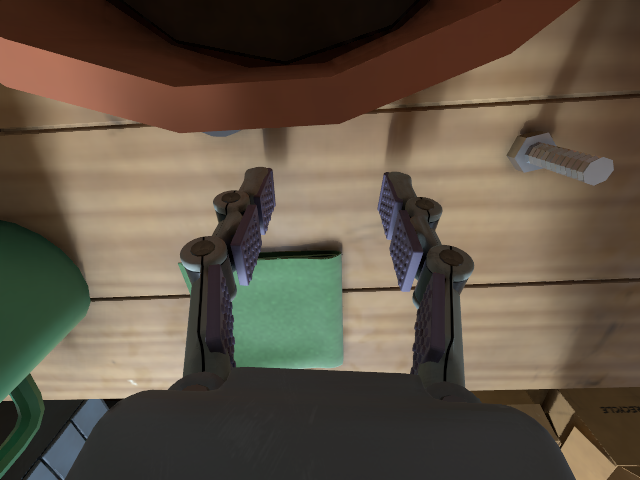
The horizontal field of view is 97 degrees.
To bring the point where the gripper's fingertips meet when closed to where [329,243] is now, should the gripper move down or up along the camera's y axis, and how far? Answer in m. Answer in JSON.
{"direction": "down", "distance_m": 0.019}

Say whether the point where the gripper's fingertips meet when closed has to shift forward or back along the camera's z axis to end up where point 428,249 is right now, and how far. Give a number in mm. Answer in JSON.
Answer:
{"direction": "back", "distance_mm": 34}

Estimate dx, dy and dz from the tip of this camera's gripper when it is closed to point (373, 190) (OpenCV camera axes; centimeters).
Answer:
(2.9, -1.4, 3.6)

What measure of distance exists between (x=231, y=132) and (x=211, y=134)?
0.036ft

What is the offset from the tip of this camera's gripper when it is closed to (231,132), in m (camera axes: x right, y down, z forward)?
(-0.050, -0.040, 0.013)

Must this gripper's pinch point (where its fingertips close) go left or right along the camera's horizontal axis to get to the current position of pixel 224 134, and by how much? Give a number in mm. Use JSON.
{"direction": "left", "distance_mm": 54}

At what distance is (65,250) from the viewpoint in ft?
0.65

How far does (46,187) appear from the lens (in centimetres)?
17.7

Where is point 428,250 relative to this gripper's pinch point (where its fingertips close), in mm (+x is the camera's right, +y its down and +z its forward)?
(36, 20, -34)

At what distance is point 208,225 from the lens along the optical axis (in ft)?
0.61

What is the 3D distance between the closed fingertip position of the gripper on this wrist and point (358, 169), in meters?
0.04

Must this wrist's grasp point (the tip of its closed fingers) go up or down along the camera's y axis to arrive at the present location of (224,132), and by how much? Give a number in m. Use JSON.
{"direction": "up", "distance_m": 0.040}

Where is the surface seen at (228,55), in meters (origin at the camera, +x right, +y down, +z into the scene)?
(-0.024, -0.048, 0.075)

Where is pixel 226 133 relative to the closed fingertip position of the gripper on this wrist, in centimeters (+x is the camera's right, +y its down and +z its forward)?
(-5.3, -4.0, 1.3)

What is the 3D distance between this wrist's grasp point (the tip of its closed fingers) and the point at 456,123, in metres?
0.09

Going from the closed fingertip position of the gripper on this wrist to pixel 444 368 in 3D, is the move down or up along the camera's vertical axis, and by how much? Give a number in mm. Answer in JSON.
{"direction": "down", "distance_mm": 50}

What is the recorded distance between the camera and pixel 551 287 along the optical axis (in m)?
0.21

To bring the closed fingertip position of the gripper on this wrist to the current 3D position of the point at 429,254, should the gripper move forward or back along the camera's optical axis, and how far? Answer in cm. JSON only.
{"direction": "back", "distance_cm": 4.3}
